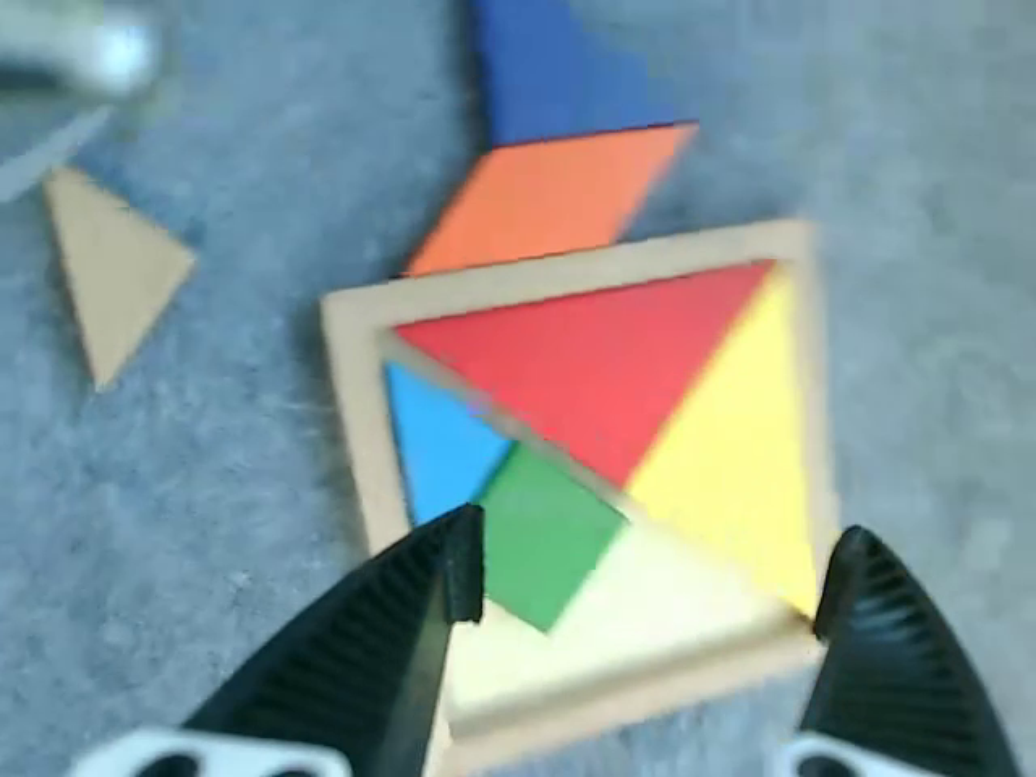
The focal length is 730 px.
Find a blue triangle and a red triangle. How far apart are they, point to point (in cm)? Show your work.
Blue triangle: at (450, 452), depth ≈ 16.9 cm
Red triangle: at (594, 368), depth ≈ 17.5 cm
Gap in the image plane ≈ 3.9 cm
Depth gap = 17.5 − 16.9 = 0.6 cm
Distance = √(gap in the image plane² + depth gap²) = √(3.9² + 0.6²) = 3.9 cm
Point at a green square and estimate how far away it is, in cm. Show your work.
Location: (552, 526)
Edge pixels: (492, 599), (572, 480)
Apparent size = √((572 − 492)² + (599 − 480)²) = 143 px
Real size ≈ 3.4 cm
Distance = focal length × real size ÷ apparent size = 730 × 3.4 ÷ 143 = 17.4 cm
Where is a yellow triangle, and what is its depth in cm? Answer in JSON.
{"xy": [721, 476], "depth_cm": 18.7}
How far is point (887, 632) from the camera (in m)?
0.09
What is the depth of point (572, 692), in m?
0.19
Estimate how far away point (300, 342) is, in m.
0.17
